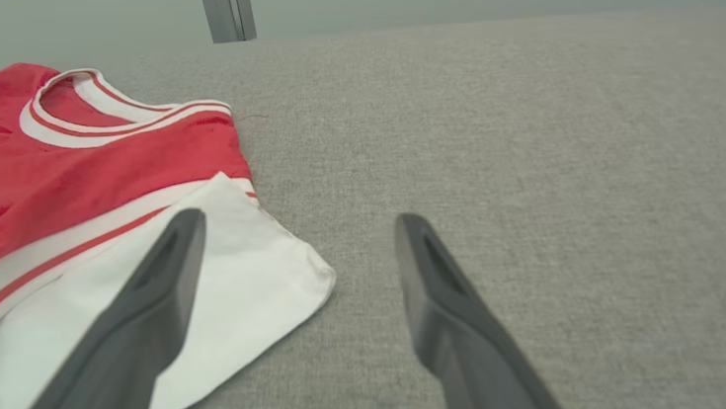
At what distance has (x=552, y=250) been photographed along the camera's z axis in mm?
189

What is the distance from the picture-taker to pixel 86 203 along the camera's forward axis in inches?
7.54

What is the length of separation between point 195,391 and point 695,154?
0.232 m

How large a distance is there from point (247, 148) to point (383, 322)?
4.97 inches

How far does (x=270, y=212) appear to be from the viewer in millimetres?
210

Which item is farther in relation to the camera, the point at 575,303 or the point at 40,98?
the point at 40,98

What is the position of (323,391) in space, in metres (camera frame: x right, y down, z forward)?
(-0.013, 0.059, 0.152)

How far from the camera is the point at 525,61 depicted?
31.1 centimetres

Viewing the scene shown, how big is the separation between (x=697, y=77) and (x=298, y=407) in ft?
0.918

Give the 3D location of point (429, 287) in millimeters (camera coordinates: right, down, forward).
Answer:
(12, 15, 89)

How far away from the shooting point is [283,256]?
0.185 metres

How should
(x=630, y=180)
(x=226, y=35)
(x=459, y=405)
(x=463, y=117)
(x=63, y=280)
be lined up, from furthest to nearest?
(x=226, y=35), (x=463, y=117), (x=630, y=180), (x=63, y=280), (x=459, y=405)

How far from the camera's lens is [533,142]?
240 mm

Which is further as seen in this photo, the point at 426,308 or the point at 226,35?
the point at 226,35

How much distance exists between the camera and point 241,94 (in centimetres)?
29.8

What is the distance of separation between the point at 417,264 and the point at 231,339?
3.66 inches

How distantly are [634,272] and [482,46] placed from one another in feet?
0.662

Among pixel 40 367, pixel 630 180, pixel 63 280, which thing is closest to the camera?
pixel 40 367

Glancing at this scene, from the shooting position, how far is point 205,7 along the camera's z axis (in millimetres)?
654

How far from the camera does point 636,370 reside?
0.155m

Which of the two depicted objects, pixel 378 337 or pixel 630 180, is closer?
pixel 378 337

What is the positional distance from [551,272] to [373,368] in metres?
0.075

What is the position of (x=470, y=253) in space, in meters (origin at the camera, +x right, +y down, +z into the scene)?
(0.040, 0.018, 0.189)
